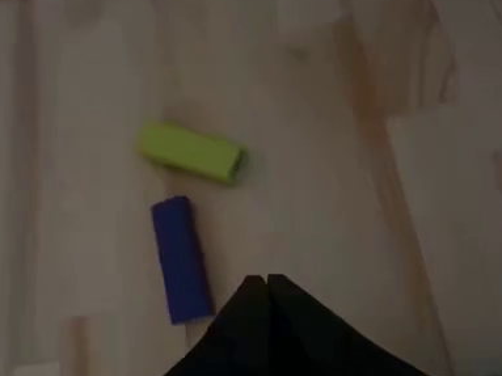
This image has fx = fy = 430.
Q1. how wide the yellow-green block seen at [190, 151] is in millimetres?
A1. 24 mm

